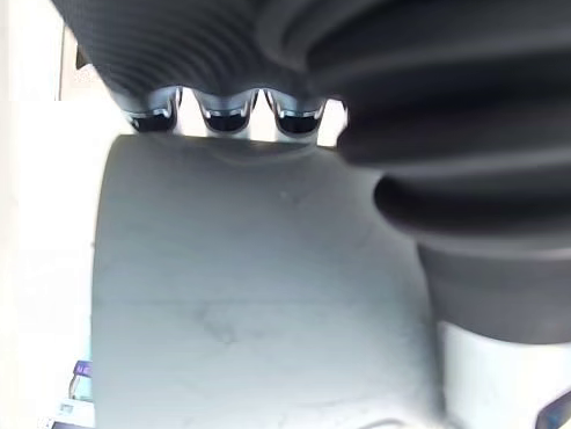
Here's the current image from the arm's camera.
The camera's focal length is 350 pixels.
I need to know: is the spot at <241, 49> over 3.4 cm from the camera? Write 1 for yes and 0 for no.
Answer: 1
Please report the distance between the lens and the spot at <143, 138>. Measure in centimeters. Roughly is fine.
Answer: 10 cm.
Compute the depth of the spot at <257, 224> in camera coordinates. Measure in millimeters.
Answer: 87 mm.
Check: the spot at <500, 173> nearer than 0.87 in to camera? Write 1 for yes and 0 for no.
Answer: 0
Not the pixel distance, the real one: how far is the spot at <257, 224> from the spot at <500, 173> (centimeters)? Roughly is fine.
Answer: 5 cm.
